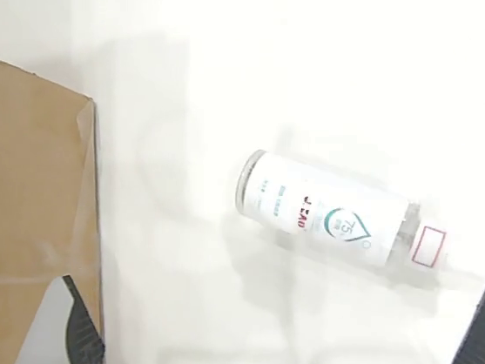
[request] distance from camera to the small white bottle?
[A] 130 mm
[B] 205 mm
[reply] B
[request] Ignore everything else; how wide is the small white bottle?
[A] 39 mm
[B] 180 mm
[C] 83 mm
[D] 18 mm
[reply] A
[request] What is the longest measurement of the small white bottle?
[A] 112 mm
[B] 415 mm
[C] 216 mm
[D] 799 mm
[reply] A
